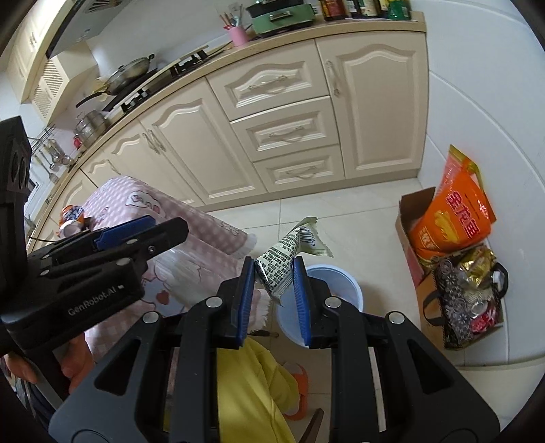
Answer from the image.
[request] Estimate how far the surface at (218, 33) lies from the surface at (143, 131) in the physical scene. Answer in inches. Tell me briefly.
[reply] 28 in or so.
[request] Which has the lower depth value, the surface at (218, 33) or the surface at (389, 86)? Tell me briefly.
[reply] Should be the surface at (389, 86).
[request] Has the surface at (425, 76) got more than 9.5 in of space between it and the camera? Return a boolean.
[reply] True
[request] Next, the distance between the surface at (389, 86) and the surface at (174, 216). Answer in inches. Answer in a sentence.
[reply] I'd say 31 in.
[request] How far apart are the surface at (445, 204) and the surface at (267, 342) in real space, point to point, in inches? Tell me briefly.
[reply] About 32 in.
